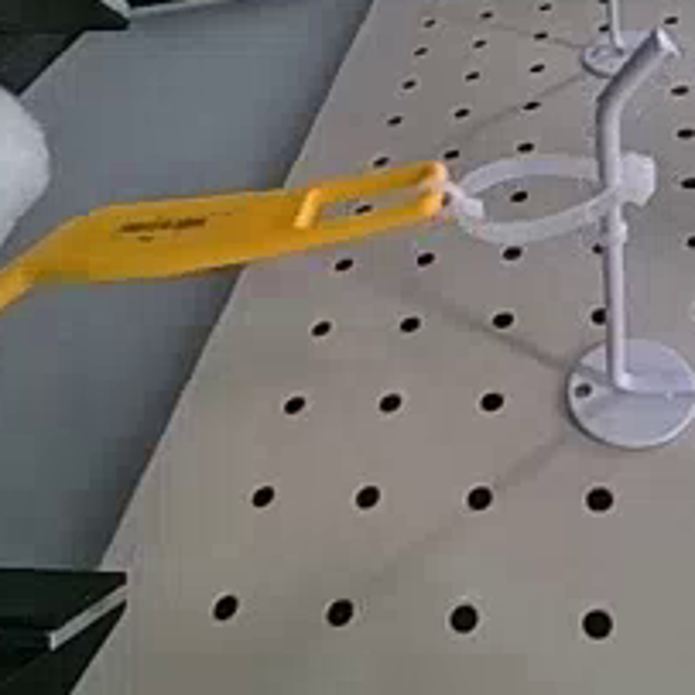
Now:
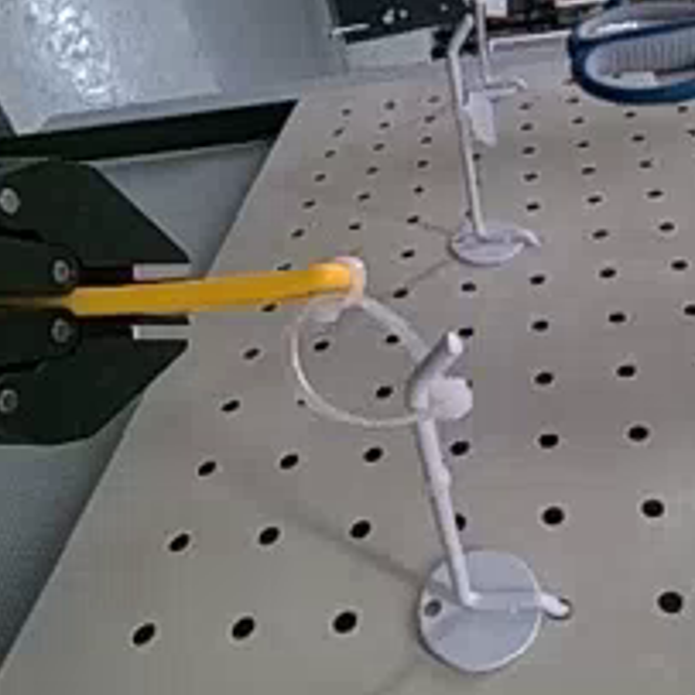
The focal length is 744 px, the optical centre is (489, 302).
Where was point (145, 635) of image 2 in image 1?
[295, 406]
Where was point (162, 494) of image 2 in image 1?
[302, 286]
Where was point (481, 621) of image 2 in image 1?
[634, 403]
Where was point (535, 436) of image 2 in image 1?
[684, 238]
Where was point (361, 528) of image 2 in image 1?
[503, 319]
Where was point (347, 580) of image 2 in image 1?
[492, 365]
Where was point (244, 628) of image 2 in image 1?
[391, 403]
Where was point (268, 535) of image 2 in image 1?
[409, 324]
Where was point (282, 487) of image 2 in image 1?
[420, 283]
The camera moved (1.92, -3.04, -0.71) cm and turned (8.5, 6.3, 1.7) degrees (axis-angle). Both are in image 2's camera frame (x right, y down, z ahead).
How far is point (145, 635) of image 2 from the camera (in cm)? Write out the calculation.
Match in image 1: (295, 406)
Lens distortion: small
Corrected for the turn = (295, 406) rotated by (-8.5, -6.3, -1.7) degrees = (201, 535)
Parallax in y = 535 - 635 = -100 px
Pixels from centre = 535 - 302 = 233 px
Depth = (focal length · move down - pixels from centre · move ahead) / parallax = (744 · (-3.04) - 233 · (-0.71)) / (-100) = (-2261.76 - (-165.43)) / (-100) = -2096.33 / (-100) = 21.0 cm
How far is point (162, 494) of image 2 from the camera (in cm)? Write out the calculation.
Match in image 1: (302, 286)
Lens distortion: small
Corrected for the turn = (302, 286) rotated by (-8.5, -6.3, -1.7) degrees = (211, 405)
Parallax in y = 405 - 494 = -89 px
Pixels from centre = 405 - 302 = 103 px
Depth = (focal length · move down - pixels from centre · move ahead) / parallax = (744 · (-3.04) - 103 · (-0.71)) / (-89) = (-2261.76 - (-73.13)) / (-89) = -2188.63 / (-89) = 24.6 cm
